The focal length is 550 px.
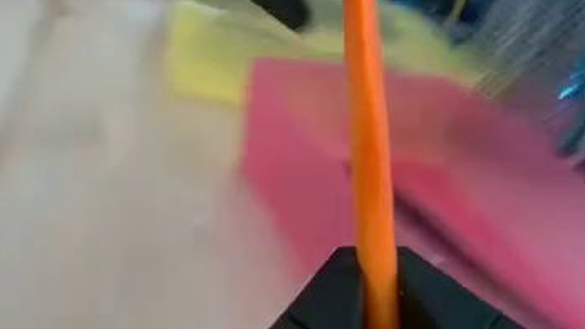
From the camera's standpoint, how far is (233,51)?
15.18 inches

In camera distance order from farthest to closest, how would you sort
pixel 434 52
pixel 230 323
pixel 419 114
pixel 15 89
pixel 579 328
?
pixel 434 52
pixel 419 114
pixel 15 89
pixel 579 328
pixel 230 323

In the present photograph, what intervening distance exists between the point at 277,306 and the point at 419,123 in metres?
0.21

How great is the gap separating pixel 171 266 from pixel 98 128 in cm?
12.2

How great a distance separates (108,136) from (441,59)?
31.2cm

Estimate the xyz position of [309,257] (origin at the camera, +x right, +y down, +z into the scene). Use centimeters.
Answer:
(0.9, 4.9, 28.6)

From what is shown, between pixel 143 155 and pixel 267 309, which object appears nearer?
pixel 267 309

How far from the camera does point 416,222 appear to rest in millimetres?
351

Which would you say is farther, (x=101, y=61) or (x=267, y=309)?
(x=101, y=61)

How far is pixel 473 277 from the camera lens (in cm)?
31.9

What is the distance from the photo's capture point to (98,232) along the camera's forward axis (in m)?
0.26

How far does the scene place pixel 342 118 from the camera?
0.38 m

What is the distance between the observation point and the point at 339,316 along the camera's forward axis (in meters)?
0.07

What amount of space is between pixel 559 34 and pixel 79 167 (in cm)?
38.0

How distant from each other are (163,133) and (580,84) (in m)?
0.34

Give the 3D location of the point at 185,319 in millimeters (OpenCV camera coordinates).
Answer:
(-46, 66, 233)

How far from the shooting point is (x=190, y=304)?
0.24 meters

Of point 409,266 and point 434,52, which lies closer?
point 409,266

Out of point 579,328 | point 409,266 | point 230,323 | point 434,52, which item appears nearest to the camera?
point 409,266

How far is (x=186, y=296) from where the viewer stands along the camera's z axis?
0.24 metres

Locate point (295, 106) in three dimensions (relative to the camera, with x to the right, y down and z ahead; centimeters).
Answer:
(0.2, -3.7, 35.5)

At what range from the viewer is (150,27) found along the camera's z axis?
49.8 centimetres

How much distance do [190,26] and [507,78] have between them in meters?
0.28
